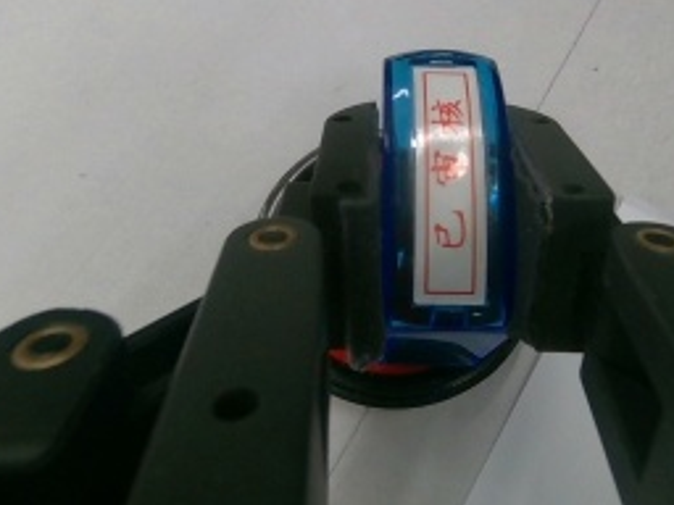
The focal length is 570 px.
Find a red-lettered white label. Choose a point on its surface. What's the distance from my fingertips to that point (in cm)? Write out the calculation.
Where the fingertips would meet: at (422, 185), depth: about 10.8 cm
Red-lettered white label: at (448, 201), depth: about 9.6 cm
Forward = object depth - fingertip depth = 9.6 - 10.8 = -1.2 cm
Right of the fingertips: about 0.4 cm
Down from the fingertips: about 0.3 cm
Total distance = sqrt(forward^2 + right^2 + down^2) = sqrt((-1.2)^2 + 0.4^2 + 0.3^2) = 1.3 cm
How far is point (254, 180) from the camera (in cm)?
15.6
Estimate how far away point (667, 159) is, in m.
0.163
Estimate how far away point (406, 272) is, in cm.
9.7
